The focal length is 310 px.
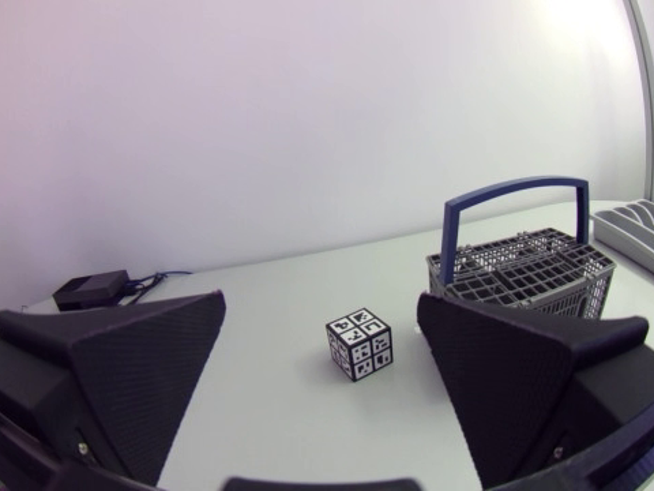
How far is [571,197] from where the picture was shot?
80.2 centimetres

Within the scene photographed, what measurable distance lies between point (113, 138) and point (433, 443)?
2.989ft

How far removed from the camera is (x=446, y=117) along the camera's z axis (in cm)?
69.4

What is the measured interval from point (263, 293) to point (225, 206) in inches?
10.10

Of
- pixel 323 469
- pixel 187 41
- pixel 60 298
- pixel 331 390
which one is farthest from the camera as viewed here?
pixel 60 298

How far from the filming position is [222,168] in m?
0.70

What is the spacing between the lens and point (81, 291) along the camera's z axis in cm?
61.8

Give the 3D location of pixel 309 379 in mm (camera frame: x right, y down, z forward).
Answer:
(-21, 176, 377)

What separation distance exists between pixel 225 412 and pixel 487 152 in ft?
2.71

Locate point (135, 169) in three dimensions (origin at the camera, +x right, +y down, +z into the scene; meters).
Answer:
(-0.500, -0.189, 0.677)

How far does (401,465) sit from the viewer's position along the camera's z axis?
9.34 inches

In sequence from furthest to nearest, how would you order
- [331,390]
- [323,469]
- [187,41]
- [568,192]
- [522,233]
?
1. [568,192]
2. [187,41]
3. [522,233]
4. [331,390]
5. [323,469]

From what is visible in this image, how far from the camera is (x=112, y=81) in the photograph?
584 mm

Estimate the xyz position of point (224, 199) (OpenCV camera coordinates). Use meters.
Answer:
(-0.254, -0.110, 0.726)

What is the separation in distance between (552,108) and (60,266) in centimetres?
166.7

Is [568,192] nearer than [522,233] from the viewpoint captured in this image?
No

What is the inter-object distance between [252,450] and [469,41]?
3.109ft

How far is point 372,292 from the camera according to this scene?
556mm

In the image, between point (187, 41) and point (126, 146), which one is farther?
point (126, 146)

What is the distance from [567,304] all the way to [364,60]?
649 mm

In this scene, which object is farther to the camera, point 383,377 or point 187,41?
point 187,41

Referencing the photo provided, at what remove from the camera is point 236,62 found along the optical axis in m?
0.61

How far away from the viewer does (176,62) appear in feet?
1.94
